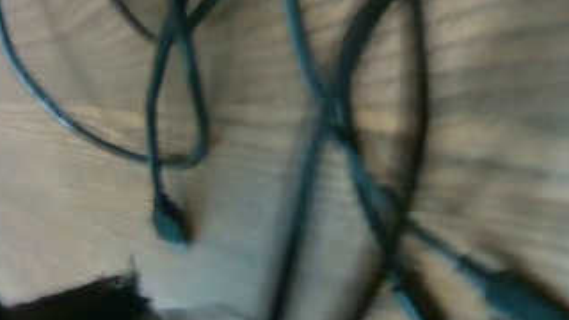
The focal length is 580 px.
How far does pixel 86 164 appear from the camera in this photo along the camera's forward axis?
1.234ft

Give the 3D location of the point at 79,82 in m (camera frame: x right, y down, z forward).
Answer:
(-0.108, -0.041, 0.319)

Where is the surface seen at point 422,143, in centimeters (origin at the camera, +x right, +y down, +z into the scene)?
(3.9, -0.5, 16.2)

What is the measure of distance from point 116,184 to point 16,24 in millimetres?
107

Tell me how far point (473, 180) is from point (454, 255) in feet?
0.101

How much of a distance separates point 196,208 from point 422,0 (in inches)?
7.11

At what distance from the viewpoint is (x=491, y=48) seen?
0.431 ft

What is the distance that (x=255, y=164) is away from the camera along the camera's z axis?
0.231 metres

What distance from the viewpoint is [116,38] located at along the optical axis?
0.870ft

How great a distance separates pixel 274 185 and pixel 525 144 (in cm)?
11.2

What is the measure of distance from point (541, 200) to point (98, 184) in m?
0.296

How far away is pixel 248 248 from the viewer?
271mm

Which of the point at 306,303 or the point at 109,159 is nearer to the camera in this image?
the point at 306,303

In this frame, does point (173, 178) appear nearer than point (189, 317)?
Yes

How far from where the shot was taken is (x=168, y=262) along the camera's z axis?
1.164 feet

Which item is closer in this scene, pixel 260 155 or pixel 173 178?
pixel 260 155

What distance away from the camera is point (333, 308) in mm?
243

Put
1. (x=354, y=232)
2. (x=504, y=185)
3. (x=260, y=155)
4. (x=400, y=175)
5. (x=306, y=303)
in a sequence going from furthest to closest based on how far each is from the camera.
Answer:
(x=306, y=303)
(x=260, y=155)
(x=354, y=232)
(x=400, y=175)
(x=504, y=185)

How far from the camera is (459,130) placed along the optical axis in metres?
0.150

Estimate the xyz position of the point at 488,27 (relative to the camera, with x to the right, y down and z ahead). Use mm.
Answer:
(48, -31, 129)

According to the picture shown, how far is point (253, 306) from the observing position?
0.984 feet

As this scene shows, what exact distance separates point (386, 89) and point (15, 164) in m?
0.424

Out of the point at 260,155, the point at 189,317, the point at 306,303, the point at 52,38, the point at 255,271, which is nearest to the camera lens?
the point at 260,155
